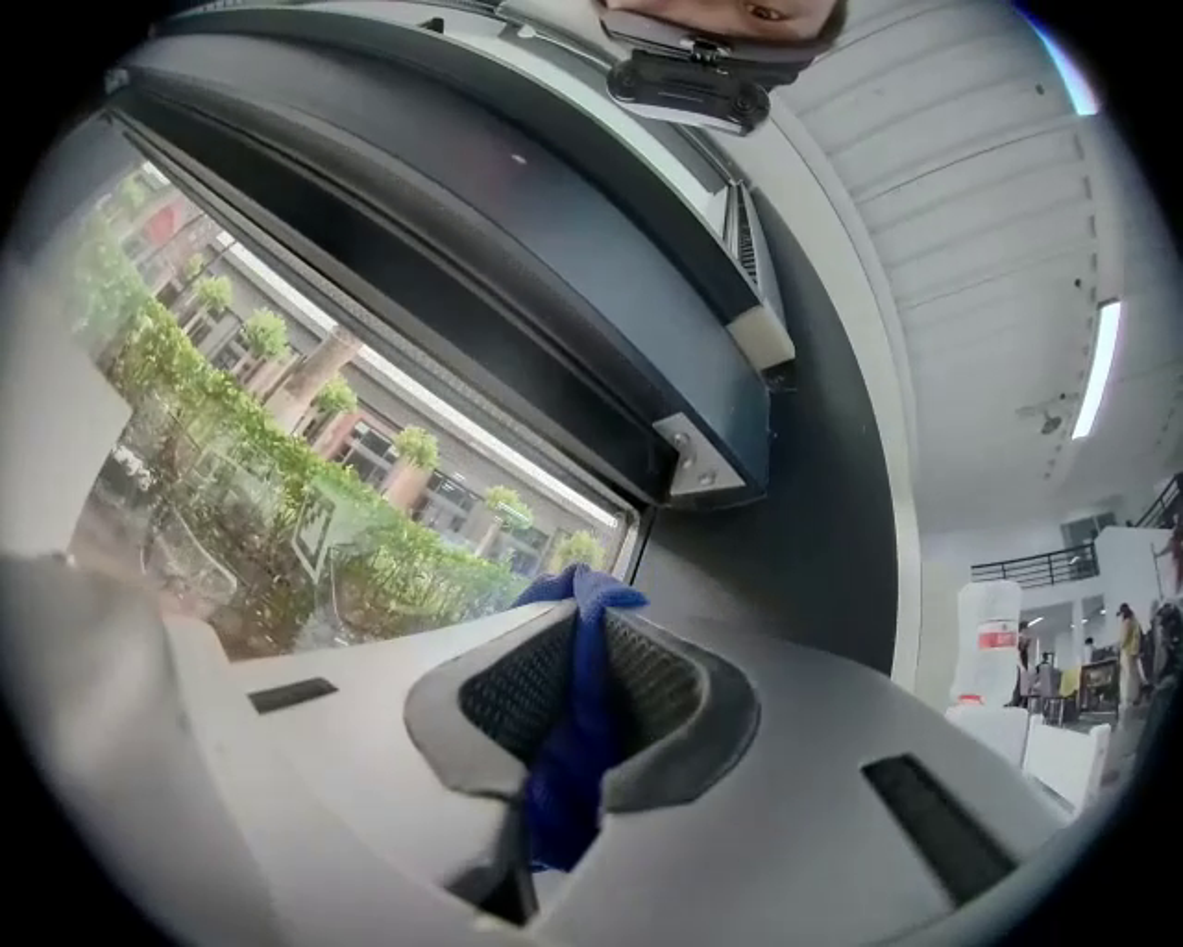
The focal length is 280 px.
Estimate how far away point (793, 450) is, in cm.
11.0
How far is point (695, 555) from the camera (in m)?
0.122
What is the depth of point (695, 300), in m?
0.110
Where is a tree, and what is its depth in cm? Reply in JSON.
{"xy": [581, 548], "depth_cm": 16.2}
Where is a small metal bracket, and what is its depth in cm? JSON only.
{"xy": [705, 472], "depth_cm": 13.5}
